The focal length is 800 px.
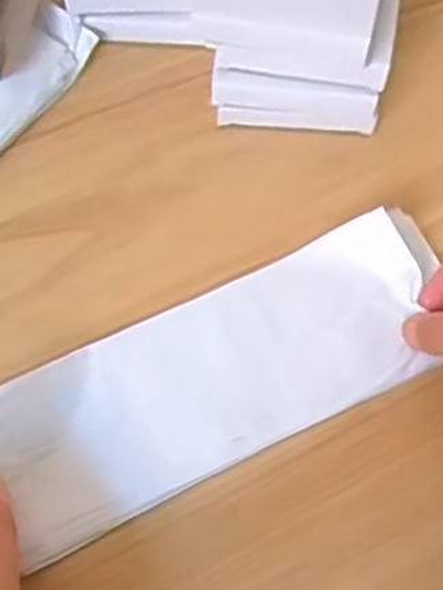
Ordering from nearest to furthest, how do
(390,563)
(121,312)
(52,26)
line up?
1. (390,563)
2. (121,312)
3. (52,26)

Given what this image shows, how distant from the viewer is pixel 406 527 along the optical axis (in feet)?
1.19

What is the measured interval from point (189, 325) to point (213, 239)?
0.201ft

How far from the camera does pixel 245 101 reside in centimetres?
43.5

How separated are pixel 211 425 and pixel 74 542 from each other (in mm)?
85

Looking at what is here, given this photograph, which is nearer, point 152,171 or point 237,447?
point 237,447

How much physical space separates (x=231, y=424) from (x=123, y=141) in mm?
172

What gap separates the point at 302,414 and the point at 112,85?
218mm

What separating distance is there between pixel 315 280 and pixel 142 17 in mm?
172

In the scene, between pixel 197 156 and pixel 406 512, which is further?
pixel 197 156

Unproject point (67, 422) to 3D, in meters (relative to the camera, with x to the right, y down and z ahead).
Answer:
(-0.073, 0.061, 0.375)

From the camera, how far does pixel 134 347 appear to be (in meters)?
0.39

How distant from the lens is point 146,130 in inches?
17.83

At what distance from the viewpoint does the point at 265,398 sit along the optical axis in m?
0.39

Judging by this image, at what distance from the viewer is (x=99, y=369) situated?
0.39m

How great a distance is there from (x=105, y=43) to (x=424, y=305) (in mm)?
237

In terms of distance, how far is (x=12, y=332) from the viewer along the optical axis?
0.40 metres

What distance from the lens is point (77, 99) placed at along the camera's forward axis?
465mm

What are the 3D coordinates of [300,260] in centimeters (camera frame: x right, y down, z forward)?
(4.0, -1.7, 41.2)

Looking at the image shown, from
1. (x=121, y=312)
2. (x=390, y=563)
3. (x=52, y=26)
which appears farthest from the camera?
(x=52, y=26)

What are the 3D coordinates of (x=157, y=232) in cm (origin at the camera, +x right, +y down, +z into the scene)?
(-3.4, -3.3, 43.5)

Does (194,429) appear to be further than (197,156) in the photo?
No

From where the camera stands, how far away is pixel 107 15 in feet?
1.50
